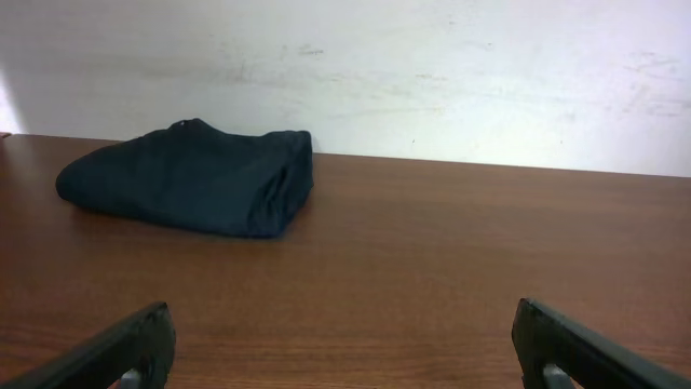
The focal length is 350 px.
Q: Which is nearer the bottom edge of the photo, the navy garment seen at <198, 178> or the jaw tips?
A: The jaw tips.
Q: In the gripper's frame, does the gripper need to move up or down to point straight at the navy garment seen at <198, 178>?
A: Down.
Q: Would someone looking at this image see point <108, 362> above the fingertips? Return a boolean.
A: False.
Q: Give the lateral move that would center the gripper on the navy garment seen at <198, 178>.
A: Left 17.9 centimetres.
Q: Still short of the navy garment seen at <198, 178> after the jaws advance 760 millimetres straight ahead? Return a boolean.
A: False
